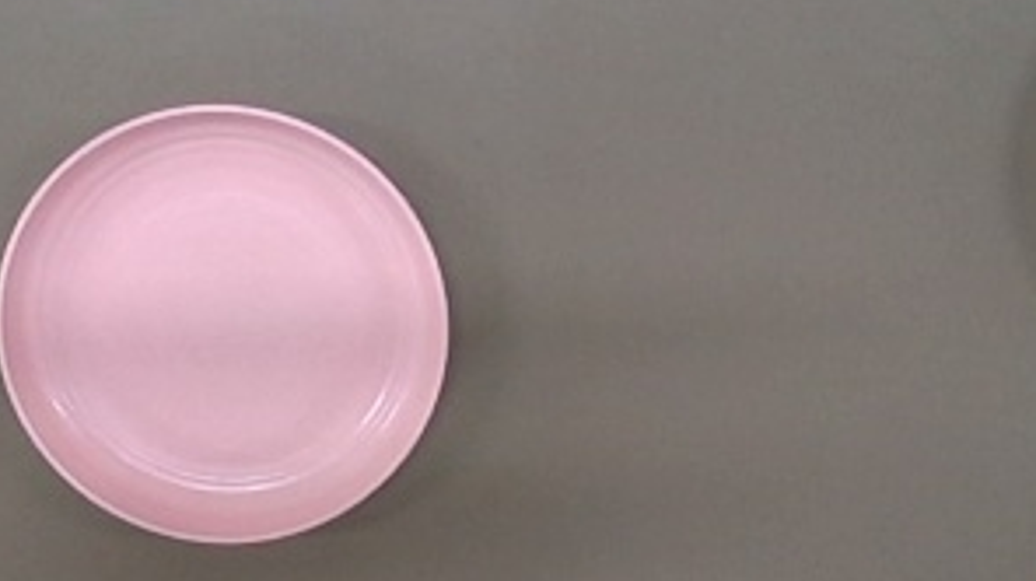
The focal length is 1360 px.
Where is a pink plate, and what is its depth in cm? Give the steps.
Location: (218, 292)
Edge pixels: (222, 106), (222, 540)
Span in pixels = 540 − 106 = 434 px
Real span ≈ 19.5 cm
Distance from the camera = focal length × real span ÷ span in pixels = 1360 × 19.5 ÷ 434 = 61.1 cm
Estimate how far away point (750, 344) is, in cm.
61.8
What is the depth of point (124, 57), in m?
0.585
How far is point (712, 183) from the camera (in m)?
0.598
